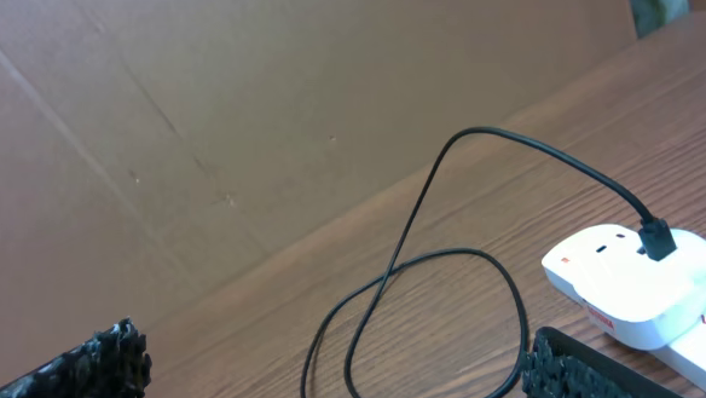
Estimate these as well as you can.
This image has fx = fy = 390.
Pick the farther one: the spot at pixel (160, 91) or the spot at pixel (687, 153).
Answer:
the spot at pixel (160, 91)
Pick the farther one: the spot at pixel (498, 180) or the spot at pixel (392, 186).
Answer:
the spot at pixel (392, 186)
I'd like to know the distance between the spot at pixel (563, 114) and the spot at pixel (498, 180). No need to be exact.
Answer:
around 146 mm
The spot at pixel (563, 114) is how far from the camera? No need to be exact.
Answer:
around 526 mm
